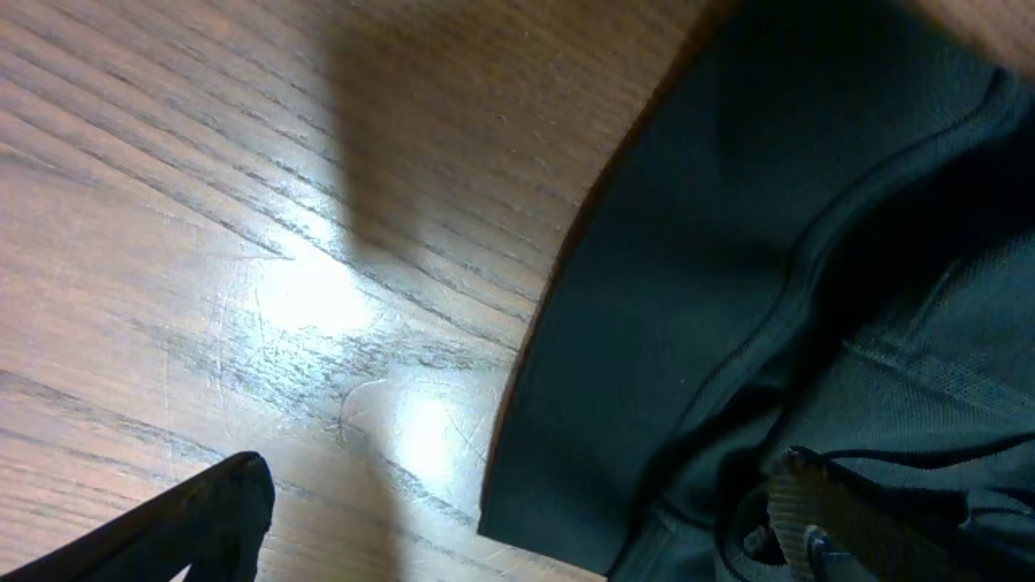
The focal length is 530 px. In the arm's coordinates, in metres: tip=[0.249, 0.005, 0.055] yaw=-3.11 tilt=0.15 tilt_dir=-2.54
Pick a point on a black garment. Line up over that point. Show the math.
Black garment: at (735, 267)
Where the gripper would land: (490, 320)
Offset right in the image: about 0.071 m
Offset up in the image: about 0.018 m
Image right, in the arm's axes = (cos(yaw), sin(yaw)) = (cos(-3.11), sin(-3.11)) = (-1.000, -0.032)
Image up, in the arm's axes = (-sin(yaw), cos(yaw)) = (0.032, -1.000)
Move = offset right * image right + offset up * image up = 0.071 * (-1.000, -0.032) + 0.018 * (0.032, -1.000) = (-0.070, -0.020) m
Target = tip + move = (0.249, 0.005) + (-0.070, -0.020) = (0.179, -0.015) m
Length of the move = sqrt((-0.070)^2 + (-0.020)^2) = 0.073 m
Lined up to begin with (within 0.02 m)? 0.073 >= 0.02, so no
